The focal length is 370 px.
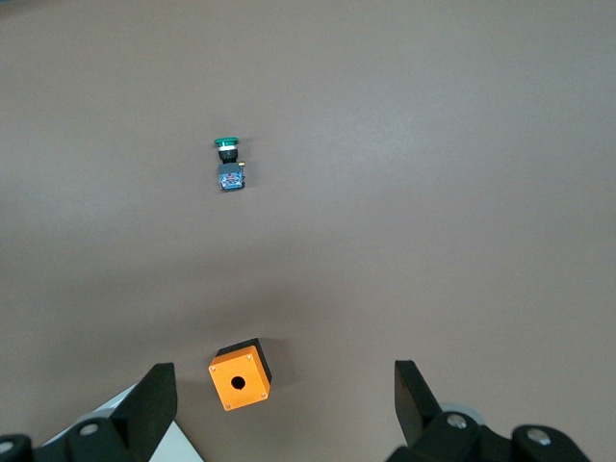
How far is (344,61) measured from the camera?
566mm

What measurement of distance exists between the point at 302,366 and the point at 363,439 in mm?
174

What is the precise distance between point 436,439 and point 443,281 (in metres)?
0.55

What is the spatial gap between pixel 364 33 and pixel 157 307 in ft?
1.80

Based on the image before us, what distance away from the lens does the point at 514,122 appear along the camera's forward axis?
0.57m

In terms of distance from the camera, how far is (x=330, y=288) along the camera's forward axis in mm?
615

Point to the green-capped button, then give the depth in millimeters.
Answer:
(228,164), 564 millimeters

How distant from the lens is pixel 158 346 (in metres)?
0.63

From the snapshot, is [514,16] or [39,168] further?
[39,168]

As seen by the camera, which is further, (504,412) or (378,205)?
(504,412)

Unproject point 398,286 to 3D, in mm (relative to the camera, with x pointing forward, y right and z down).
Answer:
(613, 146, 89)

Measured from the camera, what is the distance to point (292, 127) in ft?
1.91

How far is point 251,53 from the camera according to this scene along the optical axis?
1.857ft

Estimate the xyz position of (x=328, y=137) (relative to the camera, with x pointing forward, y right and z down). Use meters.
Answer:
(0.582, 0.029, -0.149)

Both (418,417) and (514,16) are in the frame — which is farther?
(514,16)

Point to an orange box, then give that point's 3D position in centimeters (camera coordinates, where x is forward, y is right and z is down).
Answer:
(240, 375), at (57.1, -10.8, 22.0)

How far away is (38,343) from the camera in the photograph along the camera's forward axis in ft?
2.08

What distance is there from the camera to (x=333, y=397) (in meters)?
0.64

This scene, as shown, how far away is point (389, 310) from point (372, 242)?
119 mm
